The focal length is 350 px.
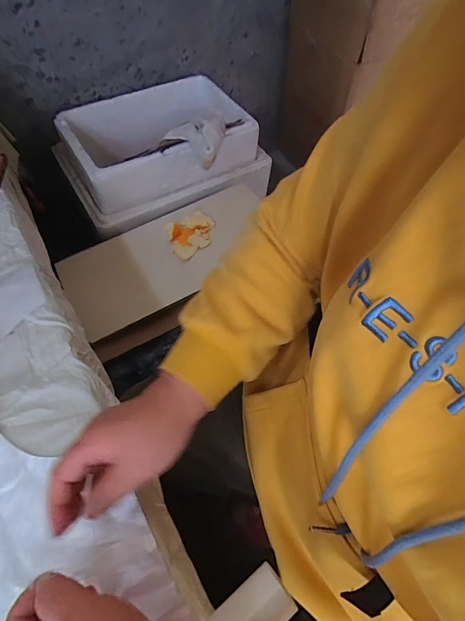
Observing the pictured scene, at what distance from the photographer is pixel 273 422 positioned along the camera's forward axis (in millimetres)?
380

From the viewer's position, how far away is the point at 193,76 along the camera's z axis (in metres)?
0.896

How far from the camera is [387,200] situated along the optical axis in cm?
21.4

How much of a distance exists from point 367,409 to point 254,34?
3.589 ft

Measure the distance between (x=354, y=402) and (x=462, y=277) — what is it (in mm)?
96

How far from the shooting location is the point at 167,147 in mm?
762

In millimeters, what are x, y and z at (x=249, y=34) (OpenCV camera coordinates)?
(46, -744, 932)

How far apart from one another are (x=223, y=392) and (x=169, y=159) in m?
0.622

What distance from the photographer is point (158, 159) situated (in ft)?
2.507

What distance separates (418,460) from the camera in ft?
0.625

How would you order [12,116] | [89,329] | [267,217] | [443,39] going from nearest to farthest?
[443,39] → [267,217] → [89,329] → [12,116]

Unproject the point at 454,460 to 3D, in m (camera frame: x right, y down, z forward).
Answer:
(0.114, 0.077, 0.178)

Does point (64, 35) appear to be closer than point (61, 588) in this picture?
No

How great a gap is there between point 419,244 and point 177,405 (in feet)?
0.733

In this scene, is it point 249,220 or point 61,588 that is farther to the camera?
point 249,220

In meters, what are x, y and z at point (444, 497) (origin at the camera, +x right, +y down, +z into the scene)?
(0.110, 0.097, 0.179)

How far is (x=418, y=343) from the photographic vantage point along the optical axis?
0.188 metres

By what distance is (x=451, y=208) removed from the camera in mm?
157

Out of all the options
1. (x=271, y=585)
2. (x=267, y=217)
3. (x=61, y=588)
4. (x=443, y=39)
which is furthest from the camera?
(x=267, y=217)

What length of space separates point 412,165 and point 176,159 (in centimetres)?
68.7

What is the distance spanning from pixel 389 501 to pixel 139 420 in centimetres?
18.8

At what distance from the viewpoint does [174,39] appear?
2.739ft
